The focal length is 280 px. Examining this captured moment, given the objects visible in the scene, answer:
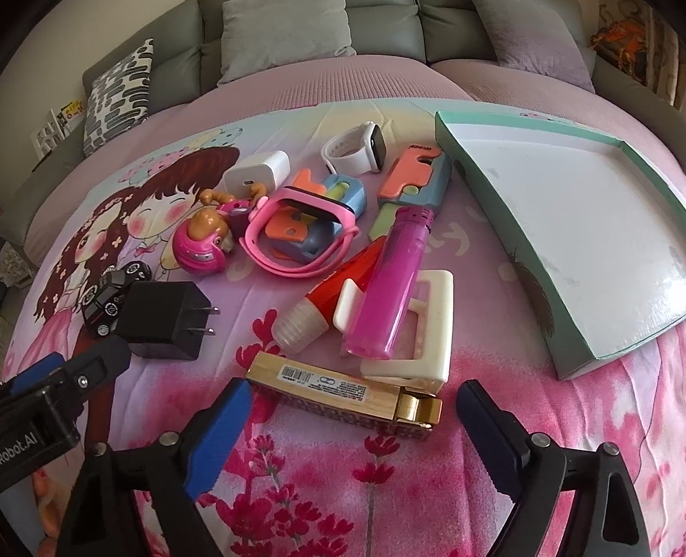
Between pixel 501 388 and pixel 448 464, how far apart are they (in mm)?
43

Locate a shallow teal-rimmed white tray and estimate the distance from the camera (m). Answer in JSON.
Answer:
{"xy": [552, 295], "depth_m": 0.102}

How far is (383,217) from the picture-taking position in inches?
6.65

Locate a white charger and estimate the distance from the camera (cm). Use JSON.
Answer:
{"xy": [255, 170], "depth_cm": 19.0}

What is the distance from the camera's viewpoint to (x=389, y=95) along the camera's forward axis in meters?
0.375

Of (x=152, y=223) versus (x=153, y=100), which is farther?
(x=153, y=100)

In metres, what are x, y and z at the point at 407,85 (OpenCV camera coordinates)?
(0.108, -0.343, 0.400)

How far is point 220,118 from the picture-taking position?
0.419 meters

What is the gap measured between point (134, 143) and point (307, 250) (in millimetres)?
775

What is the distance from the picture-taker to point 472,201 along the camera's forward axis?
0.601 feet

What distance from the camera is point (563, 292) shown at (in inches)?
5.01

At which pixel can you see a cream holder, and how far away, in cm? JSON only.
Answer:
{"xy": [419, 332], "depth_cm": 10.6}

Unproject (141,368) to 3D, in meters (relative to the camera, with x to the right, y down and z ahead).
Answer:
(-0.128, 0.053, 0.136)

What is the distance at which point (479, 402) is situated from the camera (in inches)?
3.32

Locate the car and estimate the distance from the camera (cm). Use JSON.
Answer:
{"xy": [110, 295], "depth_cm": 15.3}

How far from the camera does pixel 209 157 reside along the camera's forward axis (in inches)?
10.99

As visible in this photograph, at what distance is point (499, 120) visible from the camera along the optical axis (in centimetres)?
21.2

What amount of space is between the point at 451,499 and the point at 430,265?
0.123m

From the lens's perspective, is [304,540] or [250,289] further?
[250,289]

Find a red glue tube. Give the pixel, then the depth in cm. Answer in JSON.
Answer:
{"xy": [324, 300], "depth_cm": 12.8}

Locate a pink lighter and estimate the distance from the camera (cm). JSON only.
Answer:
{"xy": [387, 281], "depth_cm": 11.4}

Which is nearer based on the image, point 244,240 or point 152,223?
point 244,240

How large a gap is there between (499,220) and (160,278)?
0.236 meters
